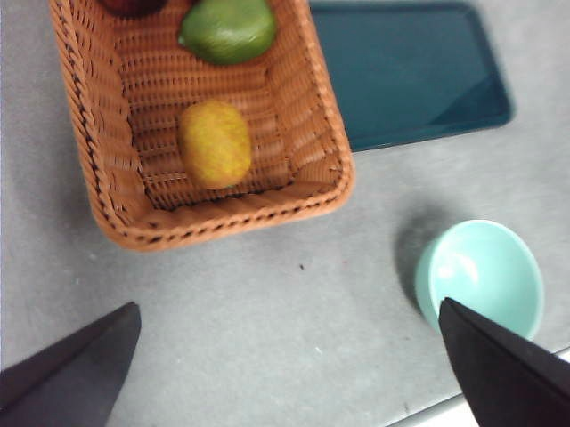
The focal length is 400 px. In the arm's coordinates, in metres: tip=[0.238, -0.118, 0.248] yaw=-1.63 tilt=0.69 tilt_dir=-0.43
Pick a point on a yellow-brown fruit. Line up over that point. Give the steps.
Yellow-brown fruit: pixel (215, 145)
Spot straight below the gripper: (214, 324)
Gap right in the image ~ -0.013 m
Gap up in the image ~ 0.130 m
Image right, in the arm's axes = (cos(yaw), sin(yaw)) = (cos(-1.63), sin(-1.63)) = (-0.059, -0.998)
Image up, in the arm's axes = (-sin(yaw), cos(yaw)) = (0.998, -0.059)
Move = gap right * image right + gap up * image up = -0.013 * (-0.059, -0.998) + 0.130 * (0.998, -0.059) = (0.131, 0.005) m
Target = tip + move = (0.238, -0.118) + (0.131, 0.005) = (0.369, -0.113) m
Length of the move = sqrt(0.131**2 + 0.005**2) = 0.131 m
Lined up before moving (within 0.02 m)? 0.131 >= 0.02, so no
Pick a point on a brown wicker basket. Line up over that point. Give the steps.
Brown wicker basket: pixel (108, 178)
Spot straight below the gripper: (214, 324)
Gap right in the image ~ -0.083 m
Gap up in the image ~ 0.095 m
Image right, in the arm's axes = (cos(yaw), sin(yaw)) = (cos(-1.63), sin(-1.63)) = (-0.059, -0.998)
Image up, in the arm's axes = (-sin(yaw), cos(yaw)) = (0.998, -0.059)
Move = gap right * image right + gap up * image up = -0.083 * (-0.059, -0.998) + 0.095 * (0.998, -0.059) = (0.100, 0.077) m
Target = tip + move = (0.238, -0.118) + (0.100, 0.077) = (0.338, -0.041) m
Length of the move = sqrt(0.100**2 + 0.077**2) = 0.126 m
Lined up before moving (within 0.02 m)? 0.126 >= 0.02, so no
